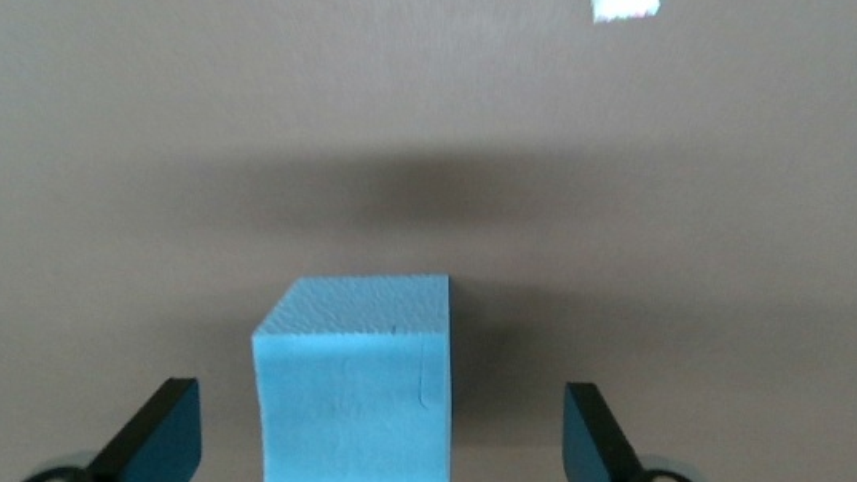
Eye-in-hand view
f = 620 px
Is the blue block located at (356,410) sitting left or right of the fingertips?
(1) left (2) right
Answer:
(1)
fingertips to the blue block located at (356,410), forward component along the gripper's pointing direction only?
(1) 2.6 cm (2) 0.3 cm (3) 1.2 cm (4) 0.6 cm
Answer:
(1)
